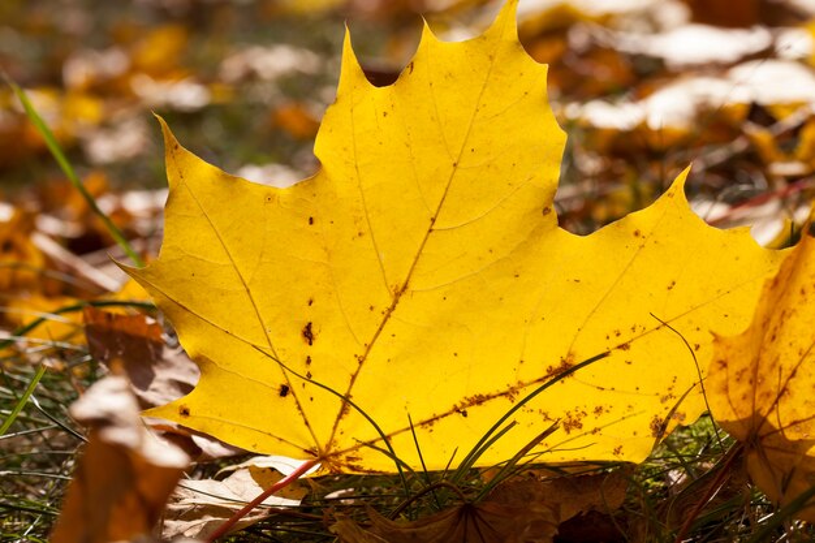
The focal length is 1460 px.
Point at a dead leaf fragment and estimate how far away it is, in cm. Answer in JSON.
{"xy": [229, 498], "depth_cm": 33.0}
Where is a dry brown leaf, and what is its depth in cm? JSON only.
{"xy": [150, 371], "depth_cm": 40.1}
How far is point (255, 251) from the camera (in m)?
0.32
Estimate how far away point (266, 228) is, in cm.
31.7
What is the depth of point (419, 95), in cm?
31.4
